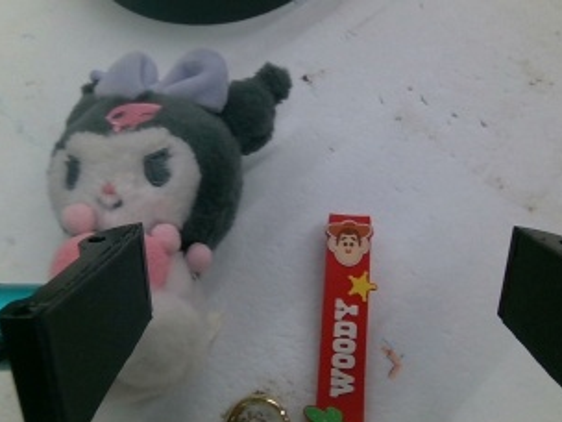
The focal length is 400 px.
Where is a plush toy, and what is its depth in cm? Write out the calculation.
Position in the image: (161, 134)
Edge pixels: (49, 179), (224, 232)
Apparent size = √((224 - 49)² + (232 - 179)²) = 183 px
Actual size ≈ 5.8 cm
Depth = focal length · actual size / apparent size = 400 · 5.8 / 183 = 12.7 cm
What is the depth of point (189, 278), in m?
0.123
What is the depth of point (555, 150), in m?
0.183
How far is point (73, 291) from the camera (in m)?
0.063
